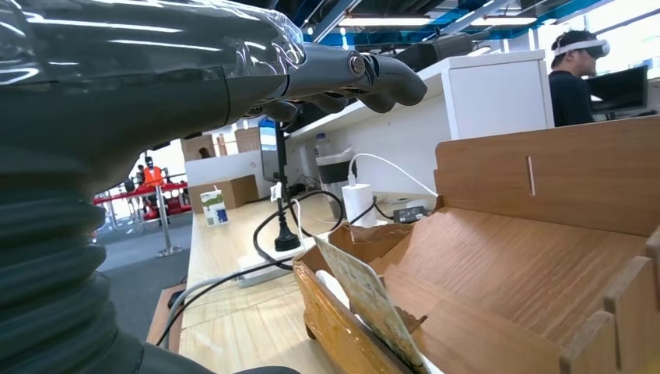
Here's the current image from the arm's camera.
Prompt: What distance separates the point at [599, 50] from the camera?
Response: 1.62 meters

